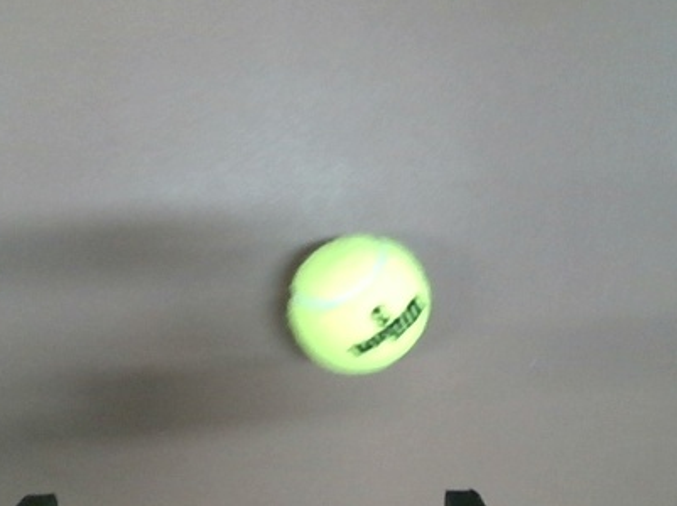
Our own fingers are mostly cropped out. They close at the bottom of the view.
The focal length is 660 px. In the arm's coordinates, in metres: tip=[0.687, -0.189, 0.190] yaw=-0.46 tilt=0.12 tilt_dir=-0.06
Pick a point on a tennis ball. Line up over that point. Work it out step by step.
Tennis ball: at (362, 290)
Spot straight below the gripper: (234, 353)
Error right in the image ~ 0.058 m
Error up in the image ~ 0.038 m
Image right, in the arm's axes = (cos(yaw), sin(yaw)) = (cos(-0.46), sin(-0.46)) = (0.896, -0.444)
Image up, in the arm's axes = (-sin(yaw), cos(yaw)) = (0.444, 0.896)
Move = error right * image right + error up * image up = 0.058 * (0.896, -0.444) + 0.038 * (0.444, 0.896) = (0.069, 0.008) m
Target = tip + move = (0.687, -0.189) + (0.069, 0.008) = (0.756, -0.181) m
Distance to move = sqrt(0.069**2 + 0.008**2) = 0.069 m
Lined up already (within 0.02 m)? 0.069 >= 0.02, so no
